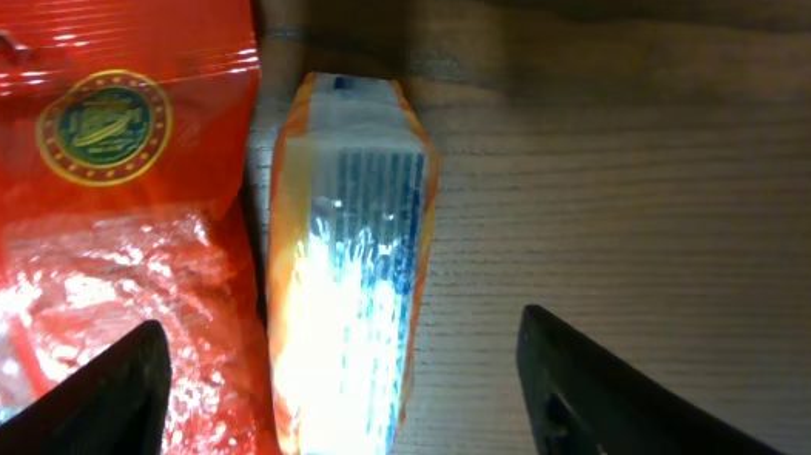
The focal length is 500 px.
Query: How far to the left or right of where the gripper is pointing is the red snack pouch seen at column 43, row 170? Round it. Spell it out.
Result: left six centimetres
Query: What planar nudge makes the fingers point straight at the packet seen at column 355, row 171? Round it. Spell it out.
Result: right zero centimetres; up four centimetres
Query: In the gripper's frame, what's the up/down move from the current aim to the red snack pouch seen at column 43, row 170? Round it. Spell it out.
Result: up three centimetres
